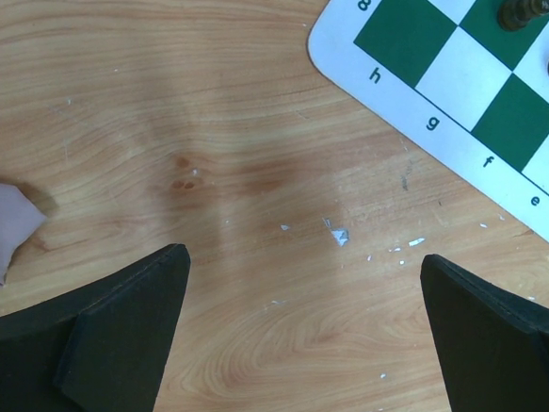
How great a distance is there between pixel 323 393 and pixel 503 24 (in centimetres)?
21.3

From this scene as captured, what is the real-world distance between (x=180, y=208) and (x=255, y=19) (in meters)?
0.095

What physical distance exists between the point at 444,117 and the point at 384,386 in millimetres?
151

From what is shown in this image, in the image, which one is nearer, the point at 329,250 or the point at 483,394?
the point at 483,394

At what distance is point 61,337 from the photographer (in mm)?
77

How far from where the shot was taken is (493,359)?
0.286 feet

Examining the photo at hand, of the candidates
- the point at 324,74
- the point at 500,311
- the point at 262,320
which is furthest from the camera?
the point at 262,320

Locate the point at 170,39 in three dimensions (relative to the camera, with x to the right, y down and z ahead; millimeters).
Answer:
(-46, -75, 187)

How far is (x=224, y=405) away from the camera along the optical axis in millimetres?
222

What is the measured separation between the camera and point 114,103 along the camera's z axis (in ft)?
0.627

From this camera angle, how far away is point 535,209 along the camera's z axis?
8.25 inches

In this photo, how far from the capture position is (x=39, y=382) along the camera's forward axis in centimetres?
7.1

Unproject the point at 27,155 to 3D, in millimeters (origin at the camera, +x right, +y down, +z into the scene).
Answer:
(-113, -23, 194)

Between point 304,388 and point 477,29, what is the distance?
207mm

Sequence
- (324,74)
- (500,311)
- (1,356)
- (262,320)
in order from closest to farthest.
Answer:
(1,356) → (500,311) → (324,74) → (262,320)

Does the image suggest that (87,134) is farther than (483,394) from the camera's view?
Yes

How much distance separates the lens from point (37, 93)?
189mm

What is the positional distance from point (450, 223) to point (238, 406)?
5.97 inches

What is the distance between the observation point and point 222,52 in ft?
0.621

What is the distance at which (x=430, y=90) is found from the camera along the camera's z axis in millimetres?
195

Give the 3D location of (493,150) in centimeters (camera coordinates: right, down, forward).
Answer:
(11.4, -2.9, 20.2)

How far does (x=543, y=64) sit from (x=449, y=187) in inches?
3.05

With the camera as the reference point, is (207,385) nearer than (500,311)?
No
